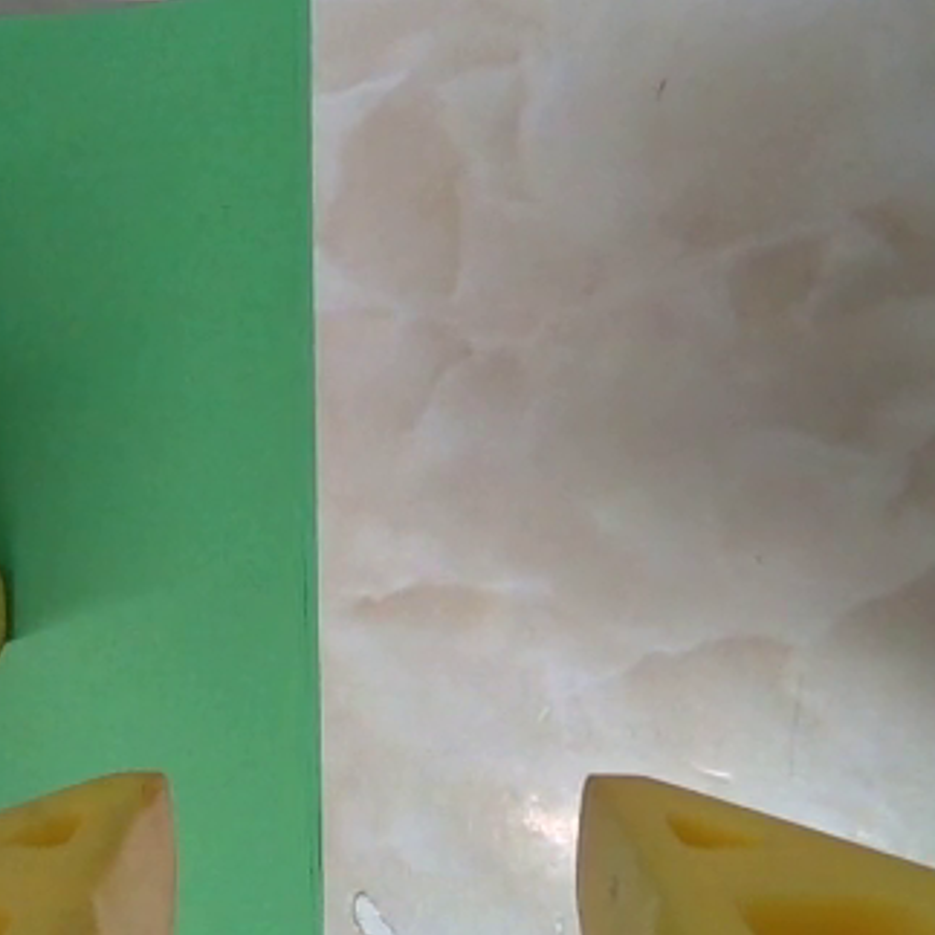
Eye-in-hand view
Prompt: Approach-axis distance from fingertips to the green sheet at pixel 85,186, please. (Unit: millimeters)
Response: Along the gripper's pointing direction, the green sheet at pixel 85,186 lies ahead of the fingertips by 104 mm.

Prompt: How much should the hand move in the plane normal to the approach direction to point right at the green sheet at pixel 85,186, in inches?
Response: To center the green sheet at pixel 85,186 on the tool axis, the gripper moves 1.7 in to the left and 1.0 in up.

